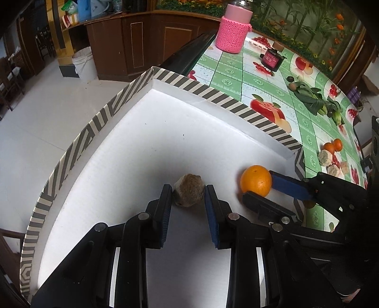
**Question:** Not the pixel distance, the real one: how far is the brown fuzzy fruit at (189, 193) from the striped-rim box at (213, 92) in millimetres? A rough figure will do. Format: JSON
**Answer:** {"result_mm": 122}

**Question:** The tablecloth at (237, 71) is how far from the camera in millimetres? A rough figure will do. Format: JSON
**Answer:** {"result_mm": 273}

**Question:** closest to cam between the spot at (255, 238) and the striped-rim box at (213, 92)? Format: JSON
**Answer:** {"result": "spot at (255, 238)"}

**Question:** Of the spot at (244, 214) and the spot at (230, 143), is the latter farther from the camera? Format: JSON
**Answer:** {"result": true}

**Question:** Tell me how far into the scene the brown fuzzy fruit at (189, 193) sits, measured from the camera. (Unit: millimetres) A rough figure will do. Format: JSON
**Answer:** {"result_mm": 112}

